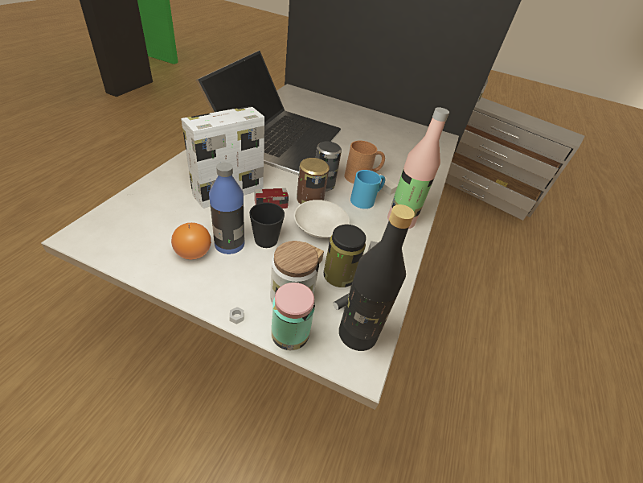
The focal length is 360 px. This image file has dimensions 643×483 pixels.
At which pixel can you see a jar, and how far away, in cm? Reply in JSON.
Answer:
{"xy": [292, 315], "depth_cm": 56.4}

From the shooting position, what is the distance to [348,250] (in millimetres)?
678

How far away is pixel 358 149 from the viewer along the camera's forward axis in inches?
41.15

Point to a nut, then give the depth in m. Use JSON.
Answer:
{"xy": [236, 311], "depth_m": 0.674}

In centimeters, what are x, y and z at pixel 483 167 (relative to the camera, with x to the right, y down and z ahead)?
(101.5, -46.1, 223.4)

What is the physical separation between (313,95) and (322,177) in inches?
29.18

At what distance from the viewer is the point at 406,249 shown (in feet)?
2.852

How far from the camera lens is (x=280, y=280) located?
0.629 m

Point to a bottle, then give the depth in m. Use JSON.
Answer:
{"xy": [376, 284], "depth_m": 0.528}

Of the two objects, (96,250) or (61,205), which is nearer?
(96,250)

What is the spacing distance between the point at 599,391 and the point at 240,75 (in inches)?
68.60

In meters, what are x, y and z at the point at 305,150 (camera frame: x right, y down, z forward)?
(-0.049, -0.284, 1.119)

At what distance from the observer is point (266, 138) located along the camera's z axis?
114.0 centimetres

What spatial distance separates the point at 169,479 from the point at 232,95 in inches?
44.17

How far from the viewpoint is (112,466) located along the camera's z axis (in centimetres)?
100.5

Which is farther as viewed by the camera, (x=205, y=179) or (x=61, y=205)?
(x=61, y=205)

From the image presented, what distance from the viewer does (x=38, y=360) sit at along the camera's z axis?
1186 mm

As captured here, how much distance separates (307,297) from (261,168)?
45.3 cm

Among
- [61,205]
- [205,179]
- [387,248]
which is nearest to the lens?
[387,248]

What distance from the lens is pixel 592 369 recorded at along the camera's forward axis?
56.90 inches
